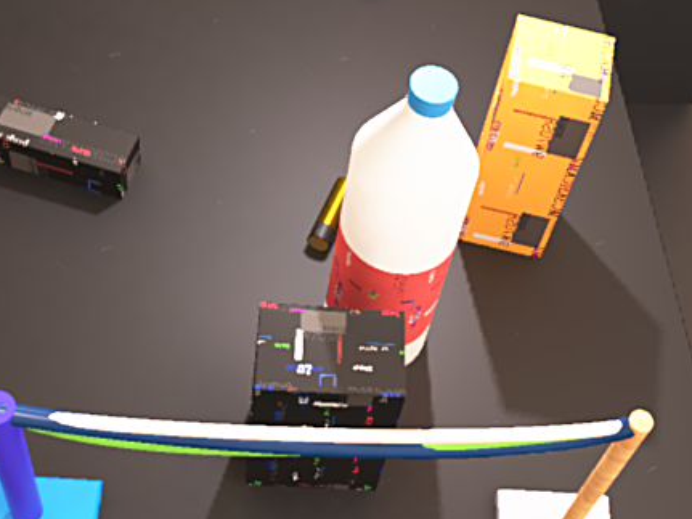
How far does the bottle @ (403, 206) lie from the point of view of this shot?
31 inches or so.
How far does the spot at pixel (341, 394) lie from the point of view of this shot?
31 inches or so.
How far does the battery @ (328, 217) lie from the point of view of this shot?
41 inches or so.
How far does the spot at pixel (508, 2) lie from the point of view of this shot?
49 inches or so.
